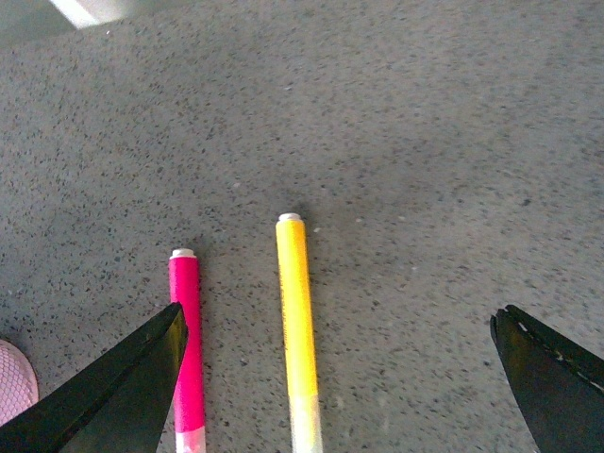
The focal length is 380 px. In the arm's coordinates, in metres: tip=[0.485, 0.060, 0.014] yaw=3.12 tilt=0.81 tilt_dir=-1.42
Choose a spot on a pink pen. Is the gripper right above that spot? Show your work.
Pink pen: pixel (190, 424)
Going straight down, the gripper lands at: (349, 325)
Error right in the picture ≈ -0.081 m
Error up in the picture ≈ -0.049 m
Picture right, in the arm's axes = (cos(yaw), sin(yaw)) = (cos(3.12), sin(3.12)) = (-1.000, 0.022)
Picture up, in the arm's axes = (-sin(yaw), cos(yaw)) = (-0.022, -1.000)
Move = error right × picture right + error up × picture up = -0.081 × (-1.000, 0.022) + (-0.049) × (-0.022, -1.000) = (0.082, 0.047) m
Goal = tip + move = (0.485, 0.060) + (0.082, 0.047) = (0.567, 0.107) m
Distance to move = √(0.082² + 0.047²) = 0.095 m
Lined up (within 0.02 m)? 0.095 ≥ 0.02, so no
